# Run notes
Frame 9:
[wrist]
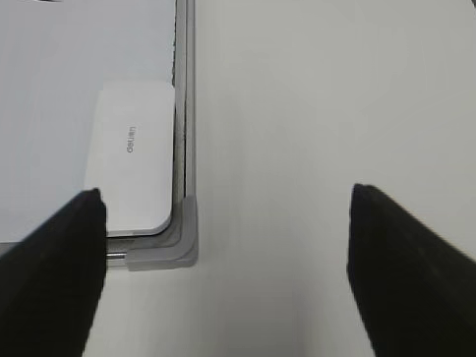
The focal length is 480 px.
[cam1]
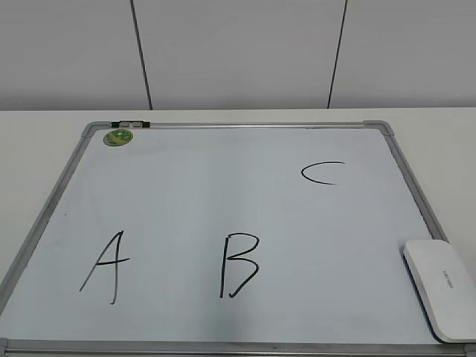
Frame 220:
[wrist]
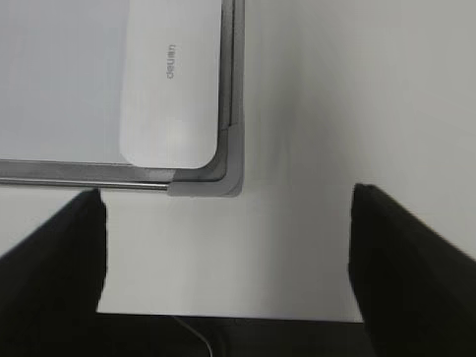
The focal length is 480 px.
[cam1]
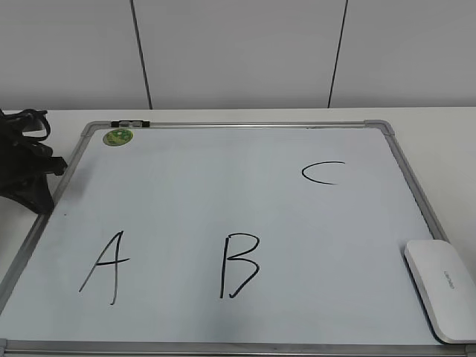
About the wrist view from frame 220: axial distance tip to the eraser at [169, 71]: 19.1 centimeters
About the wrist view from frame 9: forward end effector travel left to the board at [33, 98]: 29.1 centimeters
